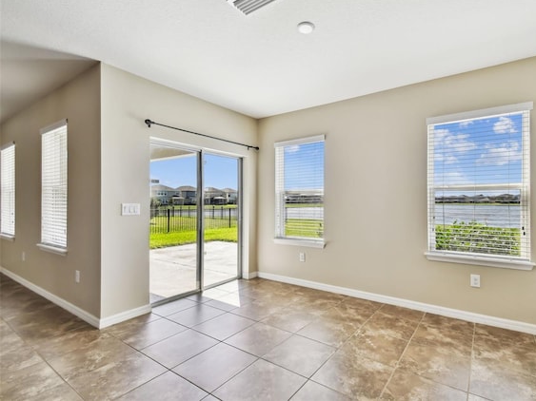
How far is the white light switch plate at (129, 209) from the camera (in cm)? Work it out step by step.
Edge pixels: (121, 209), (140, 209)
Physical span ≈ 21.4 cm
Apparent span = 140 - 121 = 19 px
Focal length ≈ 290 px
Depth = focal length × physical span / apparent span = 290 × 21.4 / 19 = 326.6 cm
